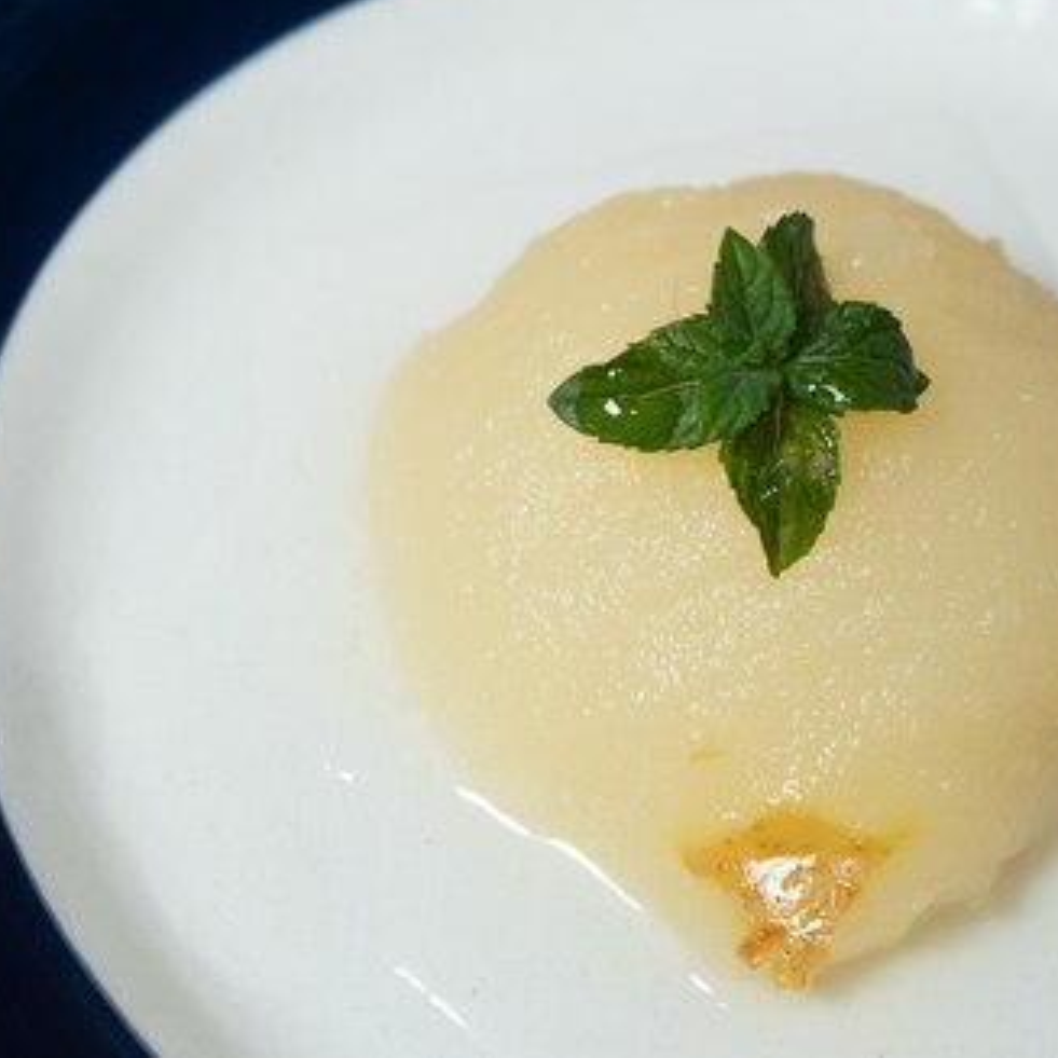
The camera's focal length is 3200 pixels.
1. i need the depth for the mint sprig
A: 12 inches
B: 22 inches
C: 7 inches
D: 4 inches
A
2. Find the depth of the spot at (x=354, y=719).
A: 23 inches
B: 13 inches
B
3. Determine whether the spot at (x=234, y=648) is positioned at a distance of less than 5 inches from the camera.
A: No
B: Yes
A
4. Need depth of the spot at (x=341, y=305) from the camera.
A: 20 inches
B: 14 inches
B
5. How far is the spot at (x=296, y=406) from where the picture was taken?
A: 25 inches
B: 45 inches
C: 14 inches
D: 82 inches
C
